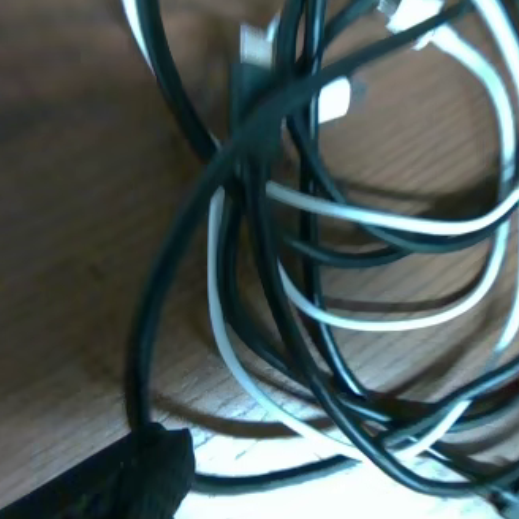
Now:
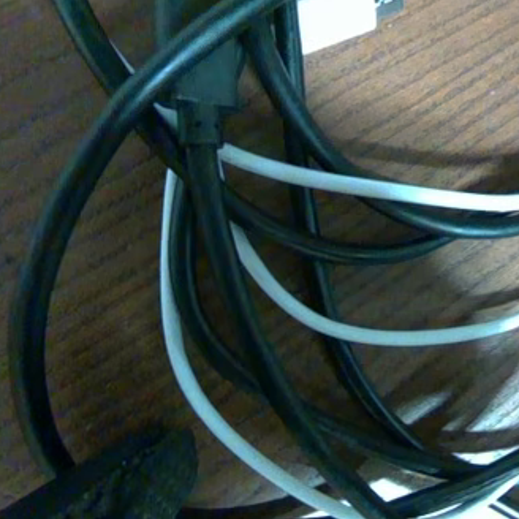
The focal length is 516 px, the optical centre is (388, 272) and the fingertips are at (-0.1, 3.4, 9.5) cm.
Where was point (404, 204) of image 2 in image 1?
[380, 227]
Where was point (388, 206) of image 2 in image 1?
[370, 227]
